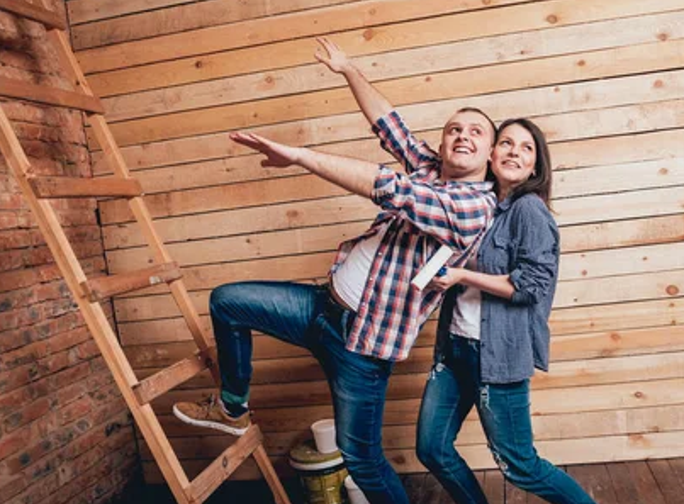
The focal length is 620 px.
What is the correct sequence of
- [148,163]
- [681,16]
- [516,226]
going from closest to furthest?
[516,226] < [681,16] < [148,163]

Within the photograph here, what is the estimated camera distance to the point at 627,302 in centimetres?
299

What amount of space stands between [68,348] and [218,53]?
1663 mm

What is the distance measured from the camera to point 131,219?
342 centimetres

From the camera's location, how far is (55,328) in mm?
3038

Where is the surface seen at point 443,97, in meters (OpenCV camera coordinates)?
(0.50, -0.75, 3.02)

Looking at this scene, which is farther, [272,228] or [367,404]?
[272,228]

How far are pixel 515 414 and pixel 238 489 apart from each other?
181 cm

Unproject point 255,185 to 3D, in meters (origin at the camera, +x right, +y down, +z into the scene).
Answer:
(-0.44, -0.34, 3.24)

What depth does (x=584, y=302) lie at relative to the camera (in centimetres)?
302

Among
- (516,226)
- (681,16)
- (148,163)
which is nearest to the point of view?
(516,226)

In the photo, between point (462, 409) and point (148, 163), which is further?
point (148, 163)

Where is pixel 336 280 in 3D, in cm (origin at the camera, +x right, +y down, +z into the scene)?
(-2, 10, 218)

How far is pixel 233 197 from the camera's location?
3.27 meters

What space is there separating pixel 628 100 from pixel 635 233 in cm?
62

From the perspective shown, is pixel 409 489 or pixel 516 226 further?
pixel 409 489

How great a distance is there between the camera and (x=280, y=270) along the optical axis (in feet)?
10.6

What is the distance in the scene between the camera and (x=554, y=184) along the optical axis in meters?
2.97

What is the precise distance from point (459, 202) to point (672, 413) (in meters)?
1.97

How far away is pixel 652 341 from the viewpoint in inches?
118

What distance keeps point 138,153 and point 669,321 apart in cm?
285

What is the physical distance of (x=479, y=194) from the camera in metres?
1.97

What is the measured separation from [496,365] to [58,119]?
2535mm
